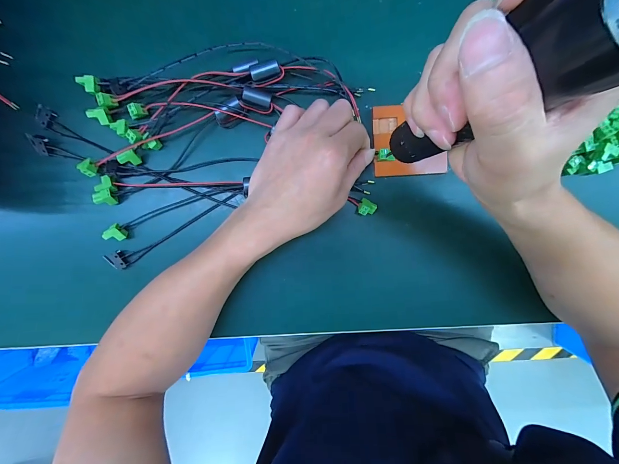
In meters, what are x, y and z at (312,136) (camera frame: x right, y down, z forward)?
(0.002, -0.084, 0.247)

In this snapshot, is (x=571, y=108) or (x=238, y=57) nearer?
(x=571, y=108)

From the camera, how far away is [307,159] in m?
0.24

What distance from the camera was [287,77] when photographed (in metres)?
0.29

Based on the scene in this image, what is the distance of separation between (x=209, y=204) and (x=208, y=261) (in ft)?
0.28

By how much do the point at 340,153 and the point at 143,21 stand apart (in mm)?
264

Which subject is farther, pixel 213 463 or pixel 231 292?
pixel 213 463

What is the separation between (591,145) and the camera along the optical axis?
0.29 m

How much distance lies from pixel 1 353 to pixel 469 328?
4.371ft

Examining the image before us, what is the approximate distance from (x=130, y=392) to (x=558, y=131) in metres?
0.35

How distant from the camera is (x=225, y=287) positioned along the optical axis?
0.28 meters

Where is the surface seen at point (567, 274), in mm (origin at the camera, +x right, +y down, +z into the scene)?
(203, 33, 224)

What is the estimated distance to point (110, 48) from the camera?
0.988 ft

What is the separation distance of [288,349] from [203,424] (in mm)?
632

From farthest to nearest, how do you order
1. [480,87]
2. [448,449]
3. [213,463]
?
[213,463] → [448,449] → [480,87]

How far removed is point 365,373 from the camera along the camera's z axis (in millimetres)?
351

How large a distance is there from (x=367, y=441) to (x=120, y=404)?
0.717 feet

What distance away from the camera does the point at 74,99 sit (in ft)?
1.01

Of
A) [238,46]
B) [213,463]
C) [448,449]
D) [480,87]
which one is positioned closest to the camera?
[480,87]

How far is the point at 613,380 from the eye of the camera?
0.26 m

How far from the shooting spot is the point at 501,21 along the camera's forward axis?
0.330 ft

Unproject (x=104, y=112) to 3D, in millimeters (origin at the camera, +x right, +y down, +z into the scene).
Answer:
(-214, -125, 296)

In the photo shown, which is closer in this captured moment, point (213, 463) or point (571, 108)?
point (571, 108)
